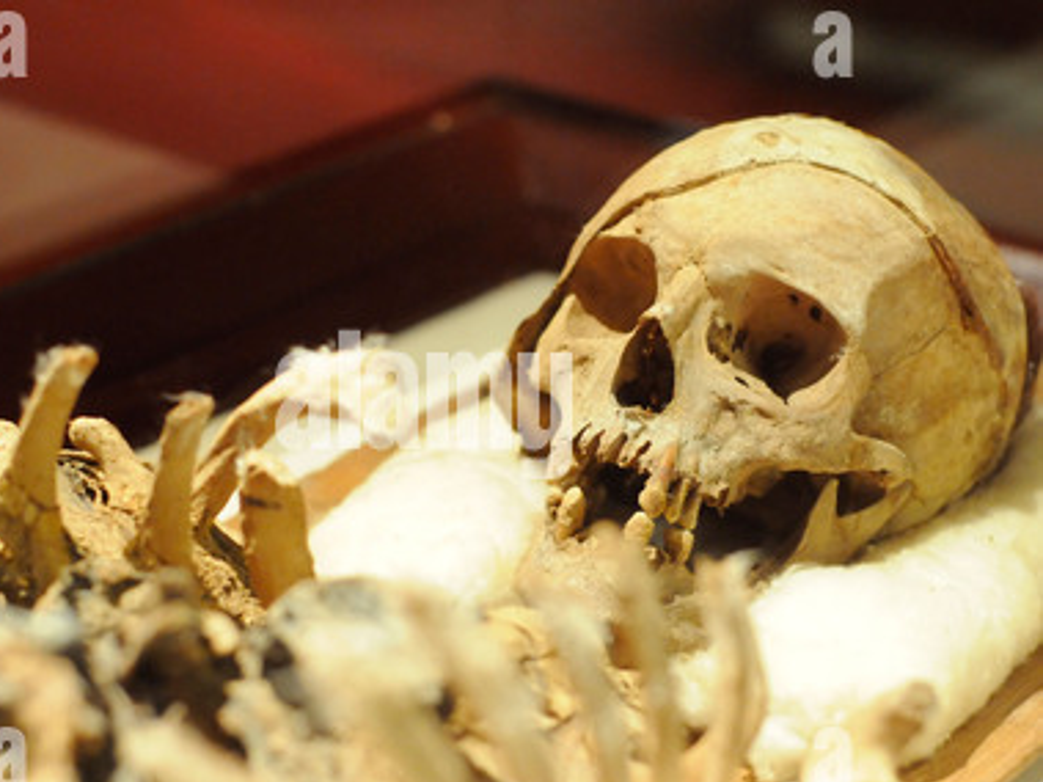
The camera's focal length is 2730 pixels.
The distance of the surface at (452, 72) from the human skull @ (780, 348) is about 48.9 centimeters.
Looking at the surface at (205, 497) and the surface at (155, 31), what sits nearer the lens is the surface at (205, 497).
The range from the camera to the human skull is 93.2 centimeters.
